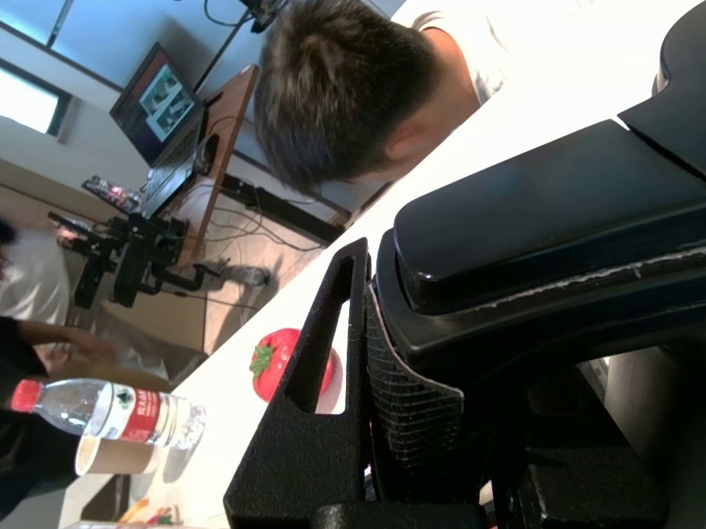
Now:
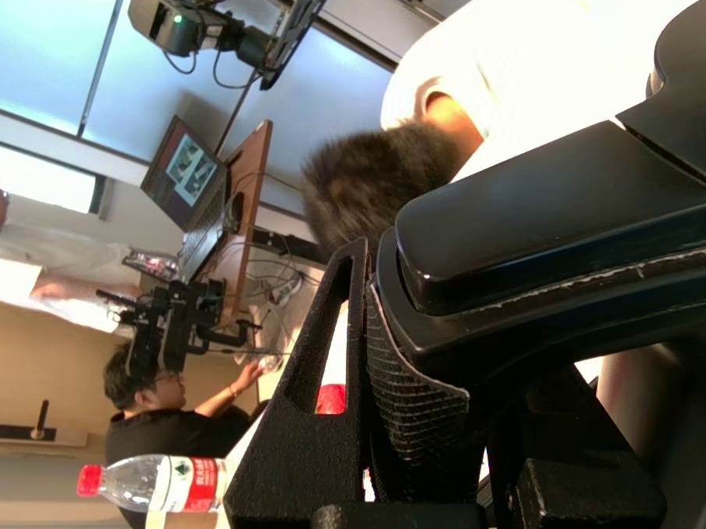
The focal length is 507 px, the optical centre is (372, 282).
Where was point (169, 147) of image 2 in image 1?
[146, 76]
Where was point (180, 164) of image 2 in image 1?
[156, 95]
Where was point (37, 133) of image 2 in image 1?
[2, 36]
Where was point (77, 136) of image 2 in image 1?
[46, 46]
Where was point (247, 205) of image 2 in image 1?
[221, 148]
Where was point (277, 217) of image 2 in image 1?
[248, 167]
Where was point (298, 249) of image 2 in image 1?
[267, 203]
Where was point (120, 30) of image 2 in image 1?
out of view
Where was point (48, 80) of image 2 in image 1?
out of view
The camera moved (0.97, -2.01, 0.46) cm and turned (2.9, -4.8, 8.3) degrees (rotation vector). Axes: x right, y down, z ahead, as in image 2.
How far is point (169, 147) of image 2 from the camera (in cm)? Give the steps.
In image 1: (146, 76)
Lens distortion: small
With the camera's turn undone = (146, 76) rotated by (-2.9, 4.8, -8.3) degrees = (175, 141)
Disparity in x = 175 - 169 = 6 px, too small to triangulate
Estimated depth ≈ 144.1 cm
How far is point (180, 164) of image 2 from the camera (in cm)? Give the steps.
In image 1: (156, 95)
Lens distortion: small
With the camera's turn undone = (156, 95) rotated by (-2.9, 4.8, -8.3) degrees = (186, 157)
Disparity in y = 157 - 164 = -7 px, too small to triangulate
Estimated depth ≈ 143.6 cm
